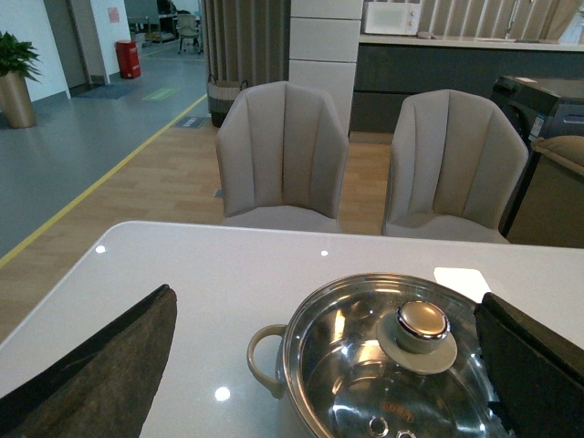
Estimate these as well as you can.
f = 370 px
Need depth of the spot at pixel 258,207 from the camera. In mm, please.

1512 mm

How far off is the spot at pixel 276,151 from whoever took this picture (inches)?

56.0 in

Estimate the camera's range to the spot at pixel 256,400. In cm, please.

45.4 cm

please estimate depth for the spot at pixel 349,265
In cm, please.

70.5 cm

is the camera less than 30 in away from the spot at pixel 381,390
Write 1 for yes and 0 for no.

1

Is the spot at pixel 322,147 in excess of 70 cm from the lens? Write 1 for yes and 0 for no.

1

